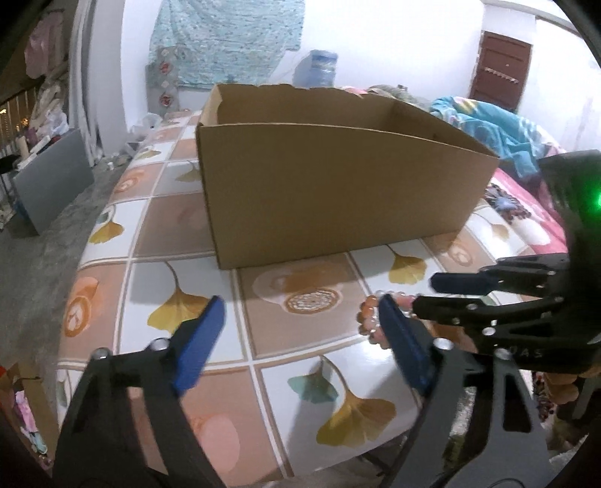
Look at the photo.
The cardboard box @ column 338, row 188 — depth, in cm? 15 cm
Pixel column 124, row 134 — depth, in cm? 121 cm
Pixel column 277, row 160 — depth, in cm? 12 cm
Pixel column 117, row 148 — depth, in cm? 126 cm
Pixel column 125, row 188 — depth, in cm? 24 cm
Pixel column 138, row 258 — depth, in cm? 17 cm
